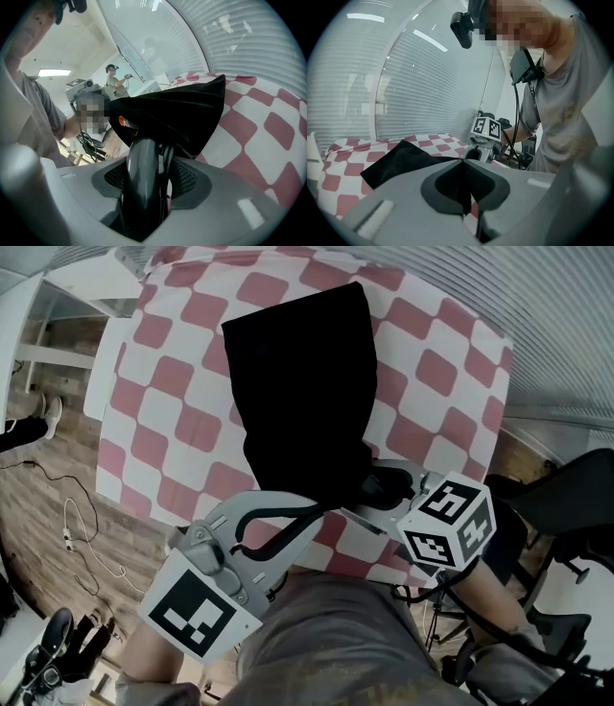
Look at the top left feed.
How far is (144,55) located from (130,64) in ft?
7.327

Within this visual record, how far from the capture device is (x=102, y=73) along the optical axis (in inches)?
88.39

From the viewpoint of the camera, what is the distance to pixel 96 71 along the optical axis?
212.0 cm

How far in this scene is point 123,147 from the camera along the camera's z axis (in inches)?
12.16

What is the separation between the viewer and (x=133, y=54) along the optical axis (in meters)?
1.152

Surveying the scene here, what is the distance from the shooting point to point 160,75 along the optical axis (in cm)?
65.6

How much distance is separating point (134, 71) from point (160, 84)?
2.525 metres

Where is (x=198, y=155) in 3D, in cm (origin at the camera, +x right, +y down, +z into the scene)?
(9.1, 6.9, 12.1)

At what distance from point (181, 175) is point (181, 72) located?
699 mm

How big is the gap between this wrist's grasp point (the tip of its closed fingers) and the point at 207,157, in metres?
0.111

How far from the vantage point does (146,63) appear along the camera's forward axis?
40.11 inches

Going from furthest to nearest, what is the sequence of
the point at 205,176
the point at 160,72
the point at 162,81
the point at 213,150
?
the point at 160,72
the point at 162,81
the point at 213,150
the point at 205,176

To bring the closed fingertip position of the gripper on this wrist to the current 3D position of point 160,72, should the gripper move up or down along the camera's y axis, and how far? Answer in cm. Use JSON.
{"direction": "up", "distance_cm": 72.1}

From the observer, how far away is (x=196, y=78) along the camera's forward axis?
333 mm

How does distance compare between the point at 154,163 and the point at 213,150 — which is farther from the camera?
the point at 213,150

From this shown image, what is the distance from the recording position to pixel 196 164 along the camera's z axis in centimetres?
5.7

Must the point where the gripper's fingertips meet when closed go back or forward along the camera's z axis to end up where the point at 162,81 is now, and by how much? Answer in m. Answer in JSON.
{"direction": "forward", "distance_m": 0.605}

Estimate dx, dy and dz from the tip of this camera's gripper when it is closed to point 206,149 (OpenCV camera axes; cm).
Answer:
(11.3, 0.4, 1.2)

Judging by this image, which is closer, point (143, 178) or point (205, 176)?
point (205, 176)

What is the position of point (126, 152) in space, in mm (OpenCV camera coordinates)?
(-106, 125, 265)

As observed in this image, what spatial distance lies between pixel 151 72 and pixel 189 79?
1005 mm

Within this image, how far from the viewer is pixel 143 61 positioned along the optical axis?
1.046 m

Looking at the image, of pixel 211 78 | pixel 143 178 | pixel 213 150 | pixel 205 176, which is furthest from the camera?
pixel 211 78

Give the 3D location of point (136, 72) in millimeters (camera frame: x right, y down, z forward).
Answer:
(-666, -1999, 2635)

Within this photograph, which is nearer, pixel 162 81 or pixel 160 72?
pixel 162 81

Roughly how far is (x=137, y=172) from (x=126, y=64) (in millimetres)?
3464

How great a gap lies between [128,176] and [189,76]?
1.778 feet
